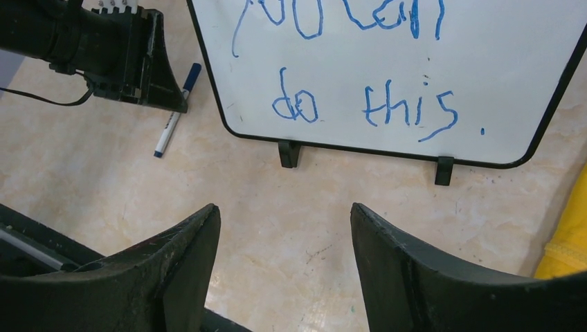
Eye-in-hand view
Question: Along the gripper's forward direction, how far do the fingertips have left to the whiteboard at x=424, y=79? Reply in plain English.
Answer: Looks like 124 mm.

Question: How far away along the pointing direction is the yellow cloth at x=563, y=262 from the gripper fingertips? Reply in plain English.
Answer: Still 11 mm.

Question: Along the approach direction, how far must the gripper still advance to reach the marker? Reply in plain English.
Answer: About 296 mm.

Question: Looking at the image, does the marker sit to the right of the end effector?
Answer: no

Question: For alignment with the whiteboard, is a left correction of the hand required?
Answer: no

Question: Which way is the yellow cloth from the fingertips, left or right, and how far? Reply in plain English.
Answer: About 214 mm to the right.

